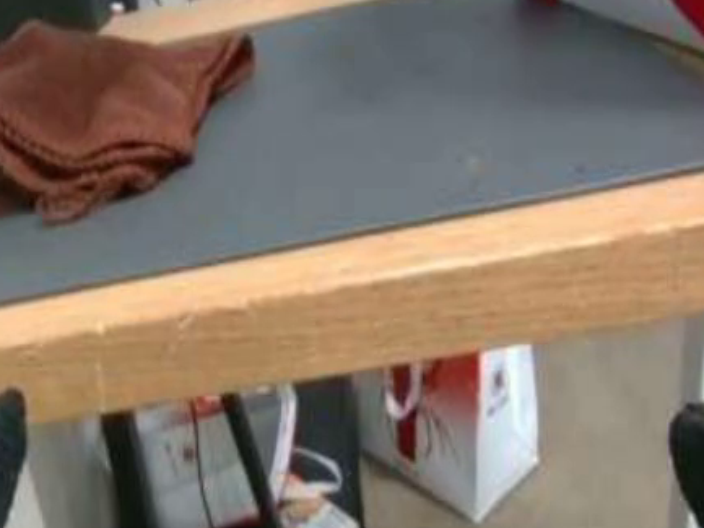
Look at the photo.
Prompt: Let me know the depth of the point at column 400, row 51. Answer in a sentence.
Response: The distance from the camera to the point at column 400, row 51 is 52.1 centimeters.

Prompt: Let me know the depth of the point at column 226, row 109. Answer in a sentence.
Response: The distance from the camera to the point at column 226, row 109 is 46.3 centimeters.

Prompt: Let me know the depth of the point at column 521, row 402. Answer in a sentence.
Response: The distance from the camera to the point at column 521, row 402 is 151.5 centimeters.

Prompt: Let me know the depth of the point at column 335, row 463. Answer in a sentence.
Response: The distance from the camera to the point at column 335, row 463 is 145.9 centimeters.

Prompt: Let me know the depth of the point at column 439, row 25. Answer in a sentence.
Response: The distance from the camera to the point at column 439, row 25 is 56.6 centimeters.

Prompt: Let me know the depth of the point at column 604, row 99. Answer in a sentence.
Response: The distance from the camera to the point at column 604, row 99 is 38.6 centimeters.

